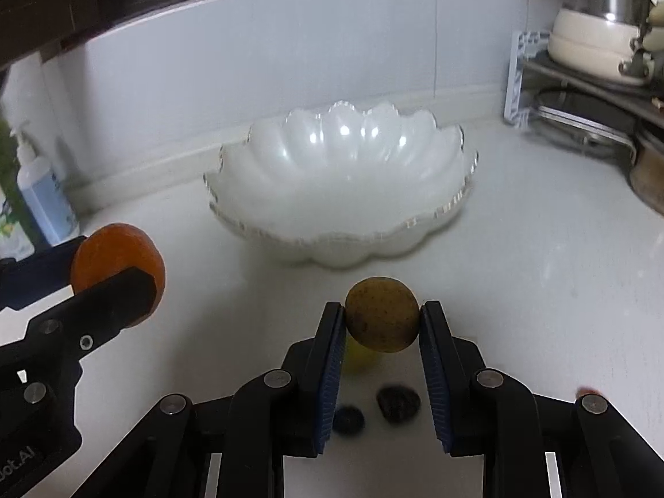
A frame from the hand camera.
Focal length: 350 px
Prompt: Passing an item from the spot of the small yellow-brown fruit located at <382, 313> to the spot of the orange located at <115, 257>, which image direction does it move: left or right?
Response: Left

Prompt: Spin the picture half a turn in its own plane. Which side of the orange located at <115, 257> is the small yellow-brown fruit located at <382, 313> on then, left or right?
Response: Left

